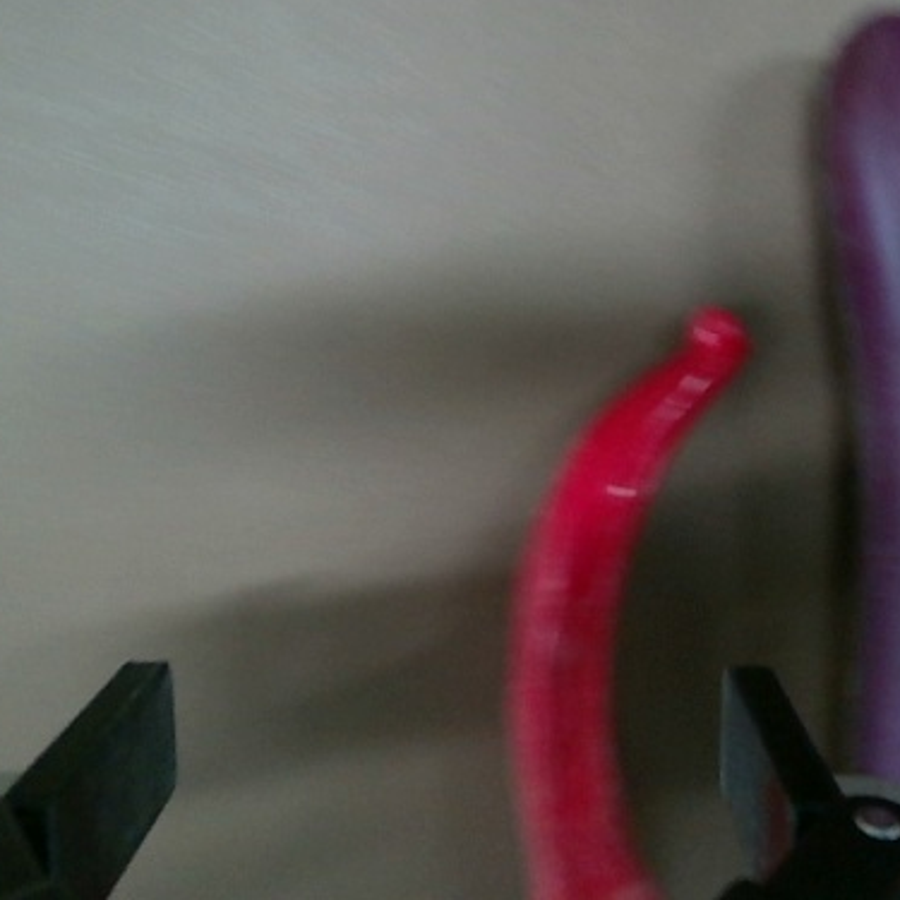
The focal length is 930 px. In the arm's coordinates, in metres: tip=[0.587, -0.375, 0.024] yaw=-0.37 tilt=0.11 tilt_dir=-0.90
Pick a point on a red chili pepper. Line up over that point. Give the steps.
Red chili pepper: pixel (574, 814)
Where the gripper would land: (446, 616)
Offset right in the image ≈ 0.024 m
Offset up in the image ≈ -0.034 m
Image right, in the arm's axes = (cos(yaw), sin(yaw)) = (cos(-0.37), sin(-0.37)) = (0.932, -0.362)
Image up, in the arm's axes = (-sin(yaw), cos(yaw)) = (0.362, 0.932)
Move = offset right · image right + offset up · image up = 0.024 · (0.932, -0.362) + (-0.034) · (0.362, 0.932) = (0.010, -0.040) m
New position = tip + move = (0.587, -0.375) + (0.010, -0.040) = (0.597, -0.415) m
Length of the move = √(0.010² + (-0.040)²) = 0.041 m
Lined up already (within 0.02 m)? 0.041 ≥ 0.02, so no
